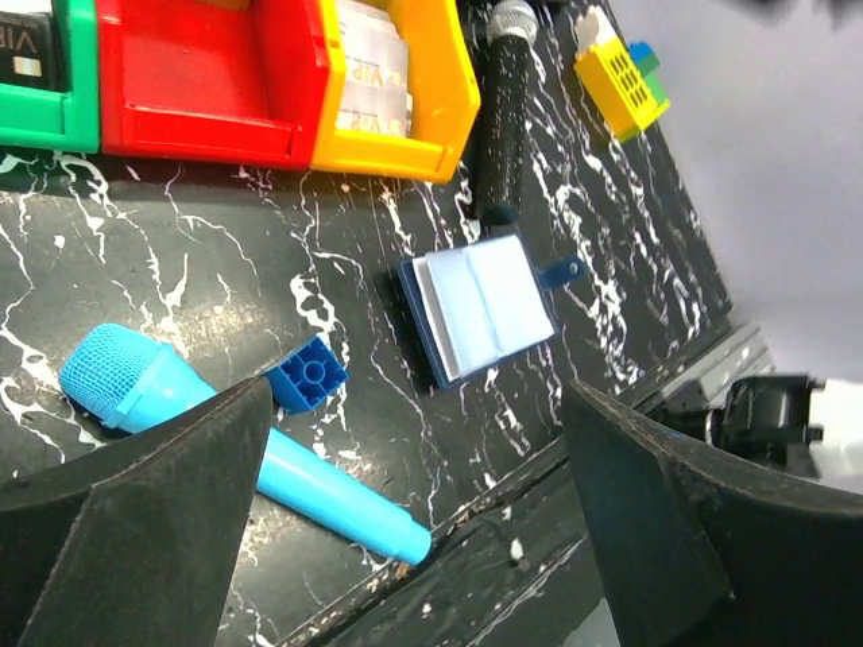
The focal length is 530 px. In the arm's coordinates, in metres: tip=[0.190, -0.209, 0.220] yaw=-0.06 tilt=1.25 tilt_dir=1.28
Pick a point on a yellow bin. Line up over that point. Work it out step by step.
Yellow bin: pixel (441, 81)
Where the gripper would land: (222, 443)
Error right in the picture ≈ 0.118 m
Error up in the picture ≈ 0.279 m
Picture right, in the arm's axes = (cos(yaw), sin(yaw)) = (cos(-0.06), sin(-0.06)) = (0.998, -0.060)
Picture up, in the arm's axes = (-sin(yaw), cos(yaw)) = (0.060, 0.998)
Move = error right * picture right + error up * picture up = 0.118 * (0.998, -0.060) + 0.279 * (0.060, 0.998) = (0.135, 0.271) m
Goal = tip + move = (0.190, -0.209) + (0.135, 0.271) = (0.325, 0.062) m
Distance to move = sqrt(0.135^2 + 0.271^2) = 0.303 m
Already lined up (within 0.02 m)? 0.303 >= 0.02, so no
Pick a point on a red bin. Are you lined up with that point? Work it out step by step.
Red bin: pixel (202, 81)
Where the gripper would land: (222, 443)
Error right in the picture ≈ -0.044 m
Error up in the picture ≈ 0.234 m
Picture right, in the arm's axes = (cos(yaw), sin(yaw)) = (cos(-0.06), sin(-0.06)) = (0.998, -0.060)
Picture up, in the arm's axes = (-sin(yaw), cos(yaw)) = (0.060, 0.998)
Move = error right * picture right + error up * picture up = -0.044 * (0.998, -0.060) + 0.234 * (0.060, 0.998) = (-0.030, 0.236) m
Goal = tip + move = (0.190, -0.209) + (-0.030, 0.236) = (0.160, 0.027) m
Distance to move = sqrt((-0.030)^2 + 0.236^2) = 0.238 m
Lined up (within 0.02 m)? 0.238 >= 0.02, so no
